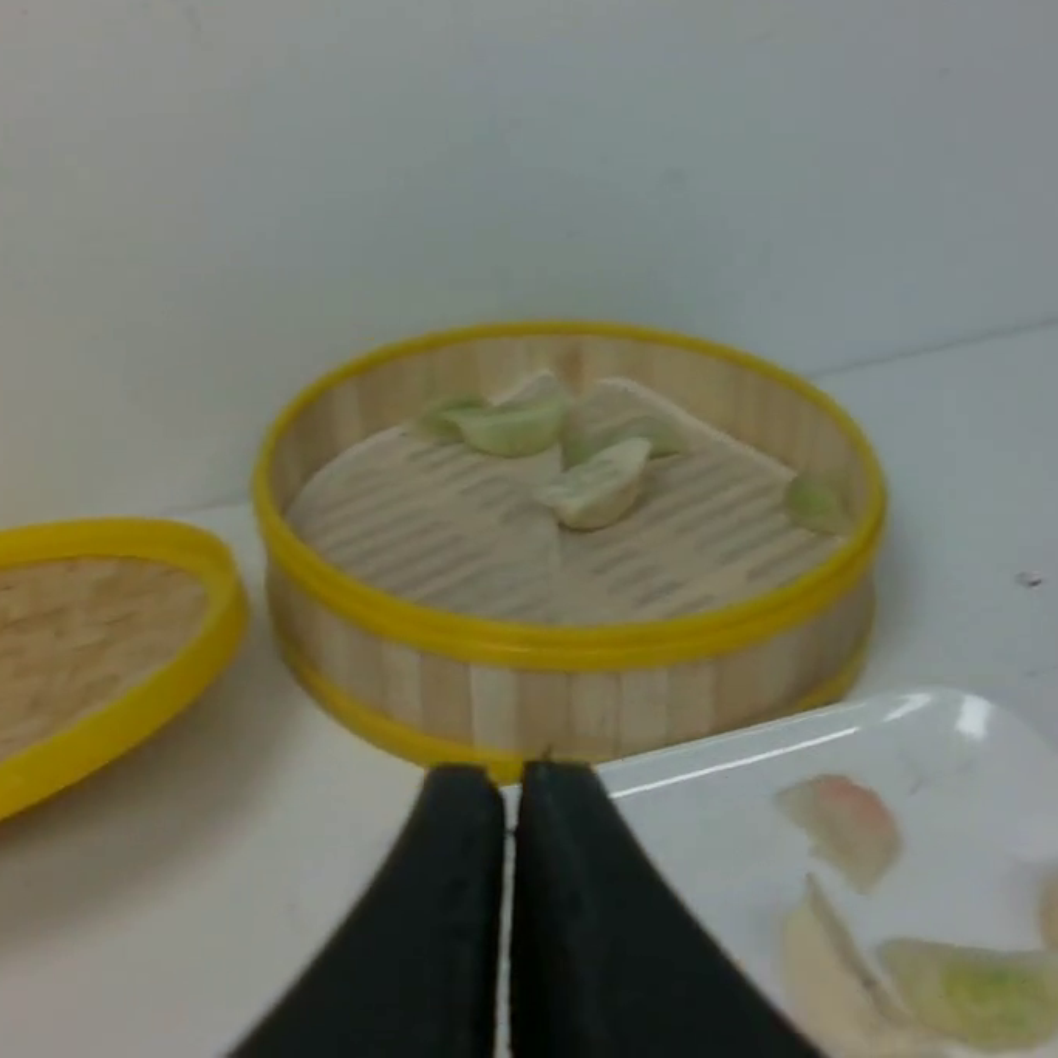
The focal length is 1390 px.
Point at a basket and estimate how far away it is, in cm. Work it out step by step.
Pixel: (566, 685)
Opposite edges: (268, 560), (887, 521)
Apparent size = √((887 − 268)² + (560 − 521)²) = 620 px
Real size ≈ 23.4 cm
Depth = focal length × real size ÷ apparent size = 1390 × 23.4 ÷ 620 = 52.5 cm
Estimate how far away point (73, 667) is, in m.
0.503
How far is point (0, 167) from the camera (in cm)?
55.8
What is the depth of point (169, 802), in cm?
50.1
